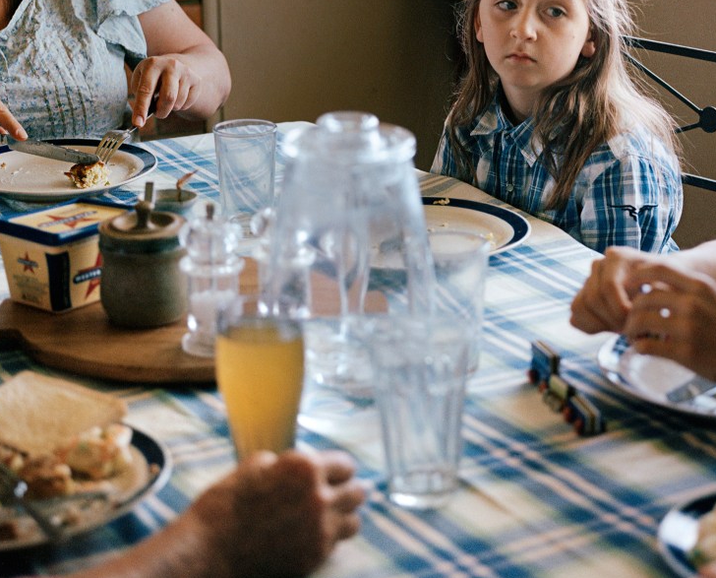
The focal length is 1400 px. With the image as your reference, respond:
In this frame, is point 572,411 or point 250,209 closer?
point 572,411

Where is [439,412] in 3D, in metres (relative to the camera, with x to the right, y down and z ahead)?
(0.07, 0.10, 1.13)

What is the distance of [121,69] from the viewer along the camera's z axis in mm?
2558

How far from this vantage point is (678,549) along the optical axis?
3.41 feet

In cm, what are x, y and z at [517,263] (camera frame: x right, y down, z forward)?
(20, -3, 171)

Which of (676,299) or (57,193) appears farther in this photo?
(57,193)

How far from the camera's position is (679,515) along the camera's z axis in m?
1.09

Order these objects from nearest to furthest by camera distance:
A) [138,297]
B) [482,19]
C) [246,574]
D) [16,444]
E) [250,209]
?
1. [246,574]
2. [16,444]
3. [138,297]
4. [250,209]
5. [482,19]

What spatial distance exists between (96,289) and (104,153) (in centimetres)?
60

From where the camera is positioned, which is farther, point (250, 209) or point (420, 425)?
point (250, 209)

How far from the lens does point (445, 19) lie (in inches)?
151

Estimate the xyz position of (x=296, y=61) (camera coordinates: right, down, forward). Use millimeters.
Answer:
(-164, -606, 3708)

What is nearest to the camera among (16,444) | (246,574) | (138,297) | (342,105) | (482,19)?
(246,574)

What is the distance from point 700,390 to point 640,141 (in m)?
0.81

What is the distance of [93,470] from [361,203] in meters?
0.33

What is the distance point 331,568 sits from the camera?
1062 mm

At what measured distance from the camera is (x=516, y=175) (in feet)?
7.03

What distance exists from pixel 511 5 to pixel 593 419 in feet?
3.34

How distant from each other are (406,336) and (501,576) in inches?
8.0

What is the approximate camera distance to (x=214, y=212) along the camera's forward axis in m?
1.44

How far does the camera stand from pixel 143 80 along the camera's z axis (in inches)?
92.3

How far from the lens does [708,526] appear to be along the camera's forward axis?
1.05 m

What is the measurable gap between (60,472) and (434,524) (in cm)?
30
